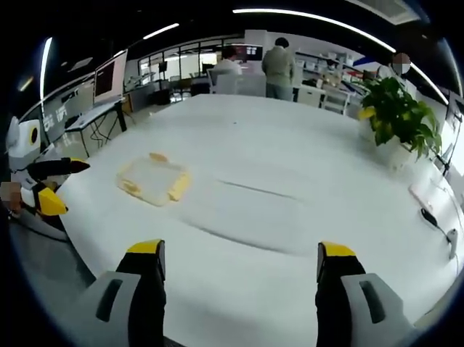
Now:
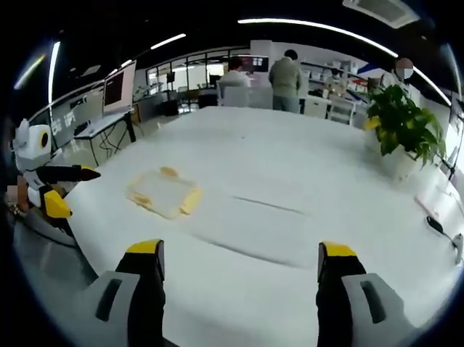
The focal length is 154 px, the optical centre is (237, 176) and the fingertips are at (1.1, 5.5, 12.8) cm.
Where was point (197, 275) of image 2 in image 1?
[189, 263]
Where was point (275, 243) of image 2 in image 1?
[268, 230]
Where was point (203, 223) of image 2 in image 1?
[193, 209]
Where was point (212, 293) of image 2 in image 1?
[206, 282]
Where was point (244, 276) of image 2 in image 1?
[237, 264]
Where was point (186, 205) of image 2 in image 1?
[175, 190]
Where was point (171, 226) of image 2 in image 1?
[160, 213]
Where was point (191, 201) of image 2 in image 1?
[180, 185]
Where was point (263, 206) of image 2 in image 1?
[254, 191]
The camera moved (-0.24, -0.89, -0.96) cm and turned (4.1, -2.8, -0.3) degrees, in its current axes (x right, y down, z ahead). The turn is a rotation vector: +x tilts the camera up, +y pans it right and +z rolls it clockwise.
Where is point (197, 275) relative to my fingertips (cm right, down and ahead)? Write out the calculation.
Same point in image 1: (189, 263)
Lens distortion: too large to triangulate
Estimated depth ~ 17.6 cm
Right of the camera ~ -5.7 cm
Down from the camera ~ 13.8 cm
Offset = (right, down, depth) - fingertips = (-5.7, 13.8, 17.6) - (1.1, 5.5, 12.8) = (-6.8, 8.3, 4.8) cm
If I closed now, would that point be between the fingertips? no
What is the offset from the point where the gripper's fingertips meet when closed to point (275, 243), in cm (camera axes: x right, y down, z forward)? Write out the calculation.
Same point in image 1: (268, 230)
Lens distortion: small
Corrected for the turn = (268, 230) rotated by (-4.1, 2.8, 0.3) degrees = (277, 244)
Parallax in x = 277 - 275 = 2 px, too small to triangulate
Estimated depth ~ 21.8 cm
Right of the camera ~ 5.8 cm
Down from the camera ~ 10.5 cm
Offset = (right, down, depth) - fingertips = (5.8, 10.5, 21.8) - (1.1, 5.5, 12.8) = (4.7, 5.0, 9.0) cm
If I closed now, would that point be between the fingertips? no
